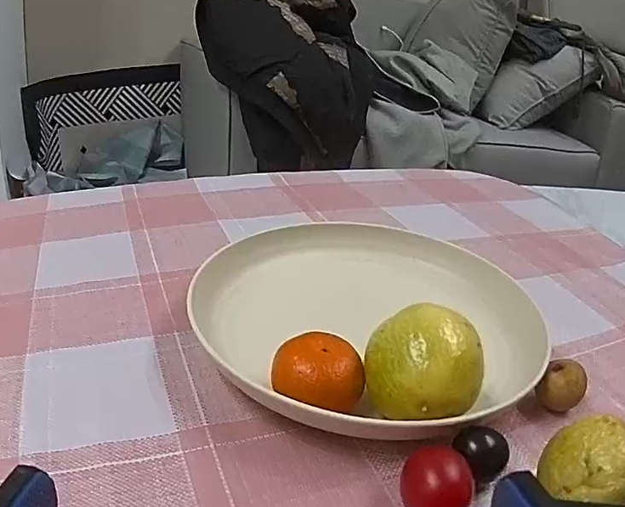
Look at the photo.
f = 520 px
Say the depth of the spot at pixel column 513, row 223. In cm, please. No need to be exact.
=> 49 cm
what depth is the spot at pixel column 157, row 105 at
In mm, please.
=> 1672 mm
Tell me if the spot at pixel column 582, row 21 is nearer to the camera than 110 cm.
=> no
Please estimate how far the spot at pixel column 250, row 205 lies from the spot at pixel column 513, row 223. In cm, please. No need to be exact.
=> 25 cm
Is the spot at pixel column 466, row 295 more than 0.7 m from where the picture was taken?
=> no
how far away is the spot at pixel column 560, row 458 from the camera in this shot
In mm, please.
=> 160 mm
